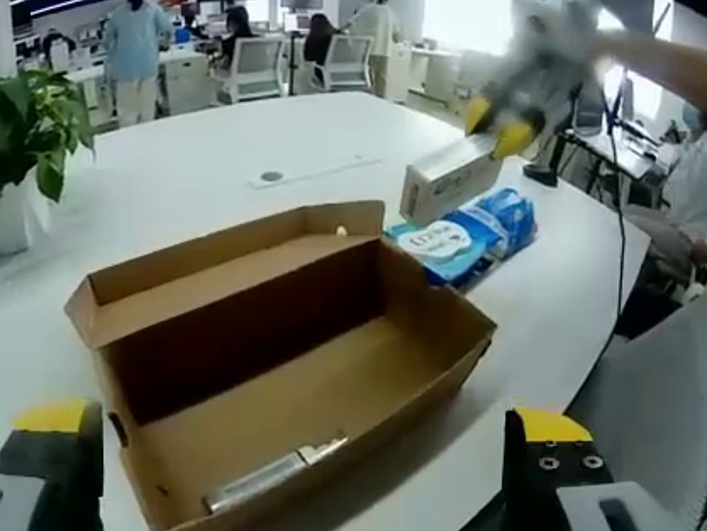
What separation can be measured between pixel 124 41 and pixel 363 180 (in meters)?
2.406

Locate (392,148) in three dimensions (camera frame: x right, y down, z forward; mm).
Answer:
(98, -277, 822)

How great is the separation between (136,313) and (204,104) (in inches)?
118.05

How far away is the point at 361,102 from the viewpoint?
1.175 m

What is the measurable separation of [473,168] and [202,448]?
336 millimetres

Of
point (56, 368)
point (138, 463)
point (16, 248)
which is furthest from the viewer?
point (16, 248)

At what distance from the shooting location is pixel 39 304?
33.1 cm

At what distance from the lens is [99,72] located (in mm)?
2154

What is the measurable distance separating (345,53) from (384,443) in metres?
3.140

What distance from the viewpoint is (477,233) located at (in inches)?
19.09

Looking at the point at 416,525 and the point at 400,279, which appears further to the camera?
the point at 400,279

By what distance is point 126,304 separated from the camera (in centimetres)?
32.0

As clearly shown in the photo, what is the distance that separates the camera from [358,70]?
290.0 centimetres

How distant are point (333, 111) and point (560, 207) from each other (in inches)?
28.43

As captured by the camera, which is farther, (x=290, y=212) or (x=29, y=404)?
(x=290, y=212)

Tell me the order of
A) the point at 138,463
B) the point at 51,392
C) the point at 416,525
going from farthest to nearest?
1. the point at 51,392
2. the point at 416,525
3. the point at 138,463

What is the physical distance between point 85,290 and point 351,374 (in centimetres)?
28.4

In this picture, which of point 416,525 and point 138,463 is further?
point 416,525

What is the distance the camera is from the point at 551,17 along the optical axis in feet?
0.699

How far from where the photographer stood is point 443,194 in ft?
0.979

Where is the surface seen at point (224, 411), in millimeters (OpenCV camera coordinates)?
(-111, 132, 285)

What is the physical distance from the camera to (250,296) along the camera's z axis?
0.963 ft

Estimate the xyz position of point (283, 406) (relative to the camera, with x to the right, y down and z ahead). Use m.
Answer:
(-0.059, 0.127, 0.300)
